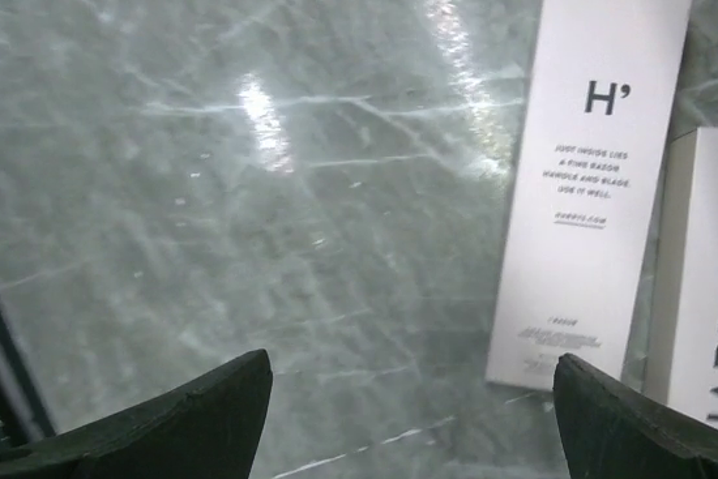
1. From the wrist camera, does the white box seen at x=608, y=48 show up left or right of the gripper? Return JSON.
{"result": "right"}
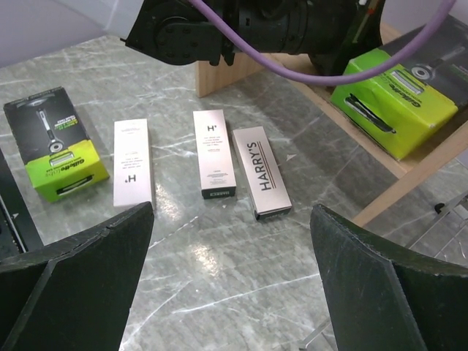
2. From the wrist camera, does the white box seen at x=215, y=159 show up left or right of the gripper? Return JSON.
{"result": "left"}
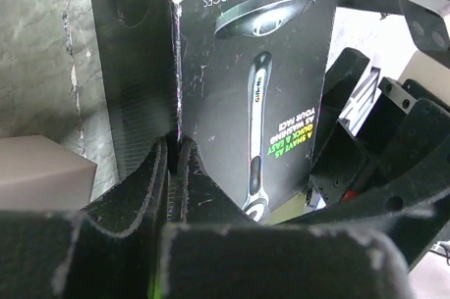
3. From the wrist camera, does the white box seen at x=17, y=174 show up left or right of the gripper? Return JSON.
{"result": "left"}
